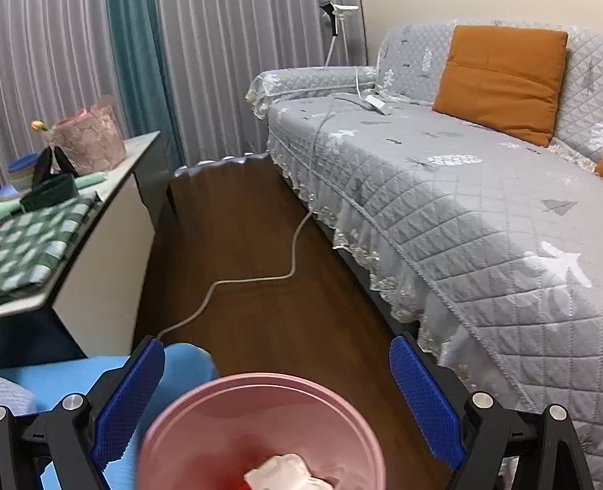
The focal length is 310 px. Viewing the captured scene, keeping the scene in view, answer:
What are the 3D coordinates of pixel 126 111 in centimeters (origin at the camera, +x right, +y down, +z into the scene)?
(-112.6, -89.9, 162.1)

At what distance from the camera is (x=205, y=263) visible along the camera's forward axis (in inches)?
39.72

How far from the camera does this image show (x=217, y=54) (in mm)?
1672

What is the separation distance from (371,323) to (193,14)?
2.044 metres

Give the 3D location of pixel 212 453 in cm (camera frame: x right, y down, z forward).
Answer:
(-11.5, 28.1, 32.7)

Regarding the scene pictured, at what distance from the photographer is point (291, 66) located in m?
1.855

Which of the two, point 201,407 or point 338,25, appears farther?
point 338,25

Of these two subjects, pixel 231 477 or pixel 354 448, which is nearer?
pixel 354 448

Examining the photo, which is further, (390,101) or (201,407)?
(390,101)

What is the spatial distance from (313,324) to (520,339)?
0.539 m

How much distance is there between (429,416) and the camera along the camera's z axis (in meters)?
0.078

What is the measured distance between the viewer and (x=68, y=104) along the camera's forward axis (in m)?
1.450

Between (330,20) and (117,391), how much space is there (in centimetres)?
222.5

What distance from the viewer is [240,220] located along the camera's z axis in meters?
1.258

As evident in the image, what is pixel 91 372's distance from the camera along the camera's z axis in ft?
0.922

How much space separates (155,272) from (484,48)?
1387mm

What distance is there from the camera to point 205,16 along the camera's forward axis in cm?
150.4

